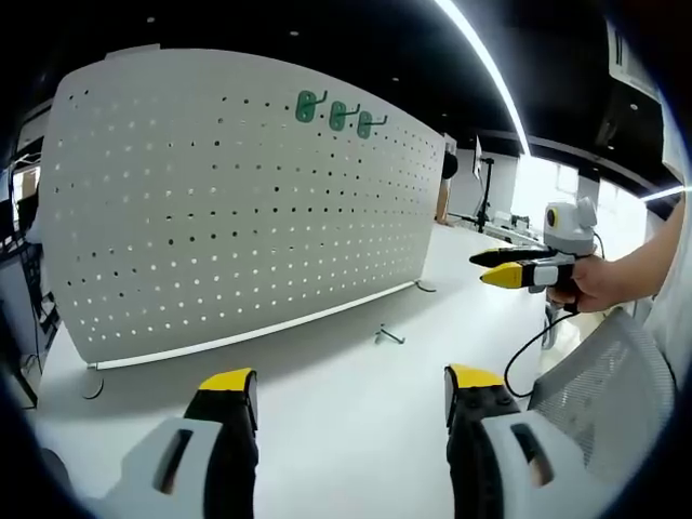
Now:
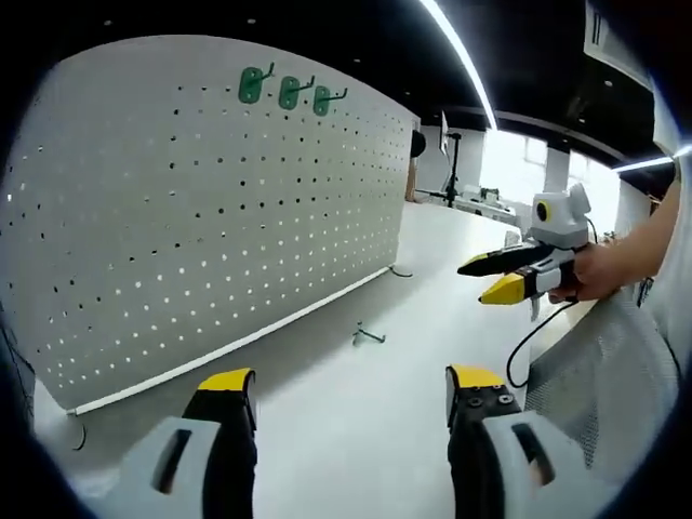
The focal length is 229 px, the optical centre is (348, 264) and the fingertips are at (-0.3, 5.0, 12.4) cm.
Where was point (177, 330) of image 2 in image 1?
[201, 310]
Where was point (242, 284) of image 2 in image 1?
[267, 279]
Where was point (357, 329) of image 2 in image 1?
[379, 329]
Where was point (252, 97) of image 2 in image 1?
[307, 117]
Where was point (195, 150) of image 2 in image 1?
[237, 156]
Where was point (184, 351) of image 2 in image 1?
[205, 331]
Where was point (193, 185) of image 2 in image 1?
[230, 186]
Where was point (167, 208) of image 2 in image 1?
[201, 202]
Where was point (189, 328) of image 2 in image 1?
[213, 310]
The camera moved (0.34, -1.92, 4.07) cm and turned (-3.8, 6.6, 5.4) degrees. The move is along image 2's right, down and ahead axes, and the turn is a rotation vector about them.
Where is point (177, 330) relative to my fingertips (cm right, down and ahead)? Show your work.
In image 1: (201, 310)
Lens distortion: too large to triangulate
Estimated depth ≈ 19.6 cm
Right of the camera ≈ -19.1 cm
Down from the camera ≈ 7.4 cm
Offset = (right, down, depth) − fingertips = (-19.1, 7.4, 19.6) − (-0.3, 5.0, 12.4) = (-18.8, 2.4, 7.2) cm
Between the fingers? no
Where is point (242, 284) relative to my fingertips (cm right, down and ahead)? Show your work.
In image 1: (267, 279)
Lens distortion: too large to triangulate
Estimated depth ≈ 25.4 cm
Right of the camera ≈ -12.7 cm
Down from the camera ≈ 2.5 cm
Offset = (right, down, depth) − fingertips = (-12.7, 2.5, 25.4) − (-0.3, 5.0, 12.4) = (-12.4, -2.5, 13.0) cm
Between the fingers? no
